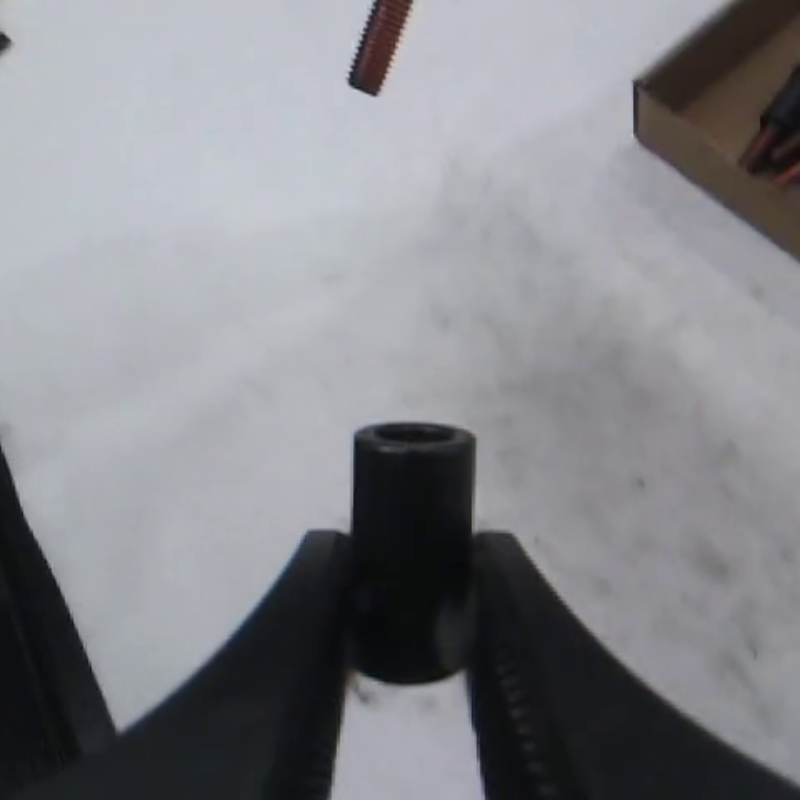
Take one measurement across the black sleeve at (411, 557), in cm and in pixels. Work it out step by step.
Actual size ≈ 3.7 cm
Opposite edges: (410, 684), (413, 422)
Size in the image = √((413 - 410)² + (684 - 422)²) = 262 px
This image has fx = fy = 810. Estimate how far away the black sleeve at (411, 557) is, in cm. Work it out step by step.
Distance from the camera = focal length × actual size / size in the image = 810 × 3.7 / 262 = 11.4 cm
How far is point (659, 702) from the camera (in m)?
0.076
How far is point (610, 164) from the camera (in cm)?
44.3
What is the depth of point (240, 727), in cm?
6.9
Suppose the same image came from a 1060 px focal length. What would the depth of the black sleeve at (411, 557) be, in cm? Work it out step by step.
Distance from the camera = focal length × actual size / size in the image = 1060 × 3.7 / 262 = 15.0 cm
